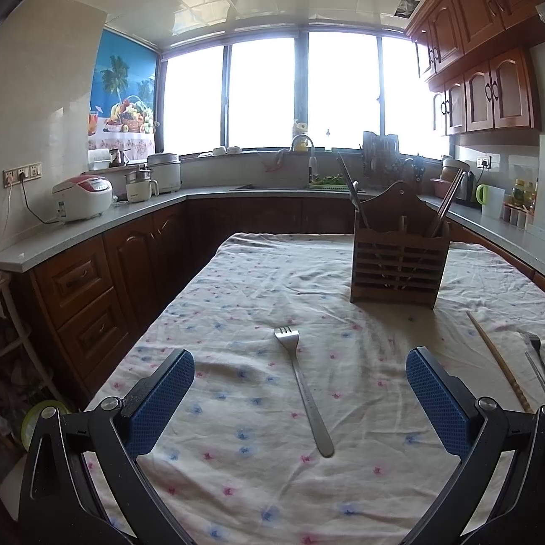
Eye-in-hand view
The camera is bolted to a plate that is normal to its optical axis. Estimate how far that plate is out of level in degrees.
Approx. 66°
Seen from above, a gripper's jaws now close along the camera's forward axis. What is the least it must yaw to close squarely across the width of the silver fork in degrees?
Approx. 78°
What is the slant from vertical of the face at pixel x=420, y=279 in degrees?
Approx. 0°
